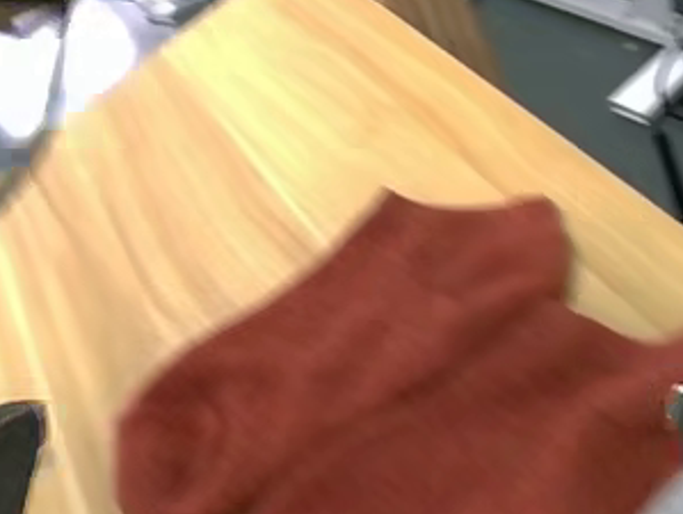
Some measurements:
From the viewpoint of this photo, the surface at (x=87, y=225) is 44.3 centimetres away.
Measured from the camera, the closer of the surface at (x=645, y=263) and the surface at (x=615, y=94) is the surface at (x=645, y=263).
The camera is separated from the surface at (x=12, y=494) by 9.1 centimetres.
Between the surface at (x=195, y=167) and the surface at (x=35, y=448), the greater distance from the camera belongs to the surface at (x=195, y=167).
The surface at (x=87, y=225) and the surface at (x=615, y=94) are 93.8 centimetres apart.
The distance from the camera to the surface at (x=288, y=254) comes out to 37.1 centimetres.
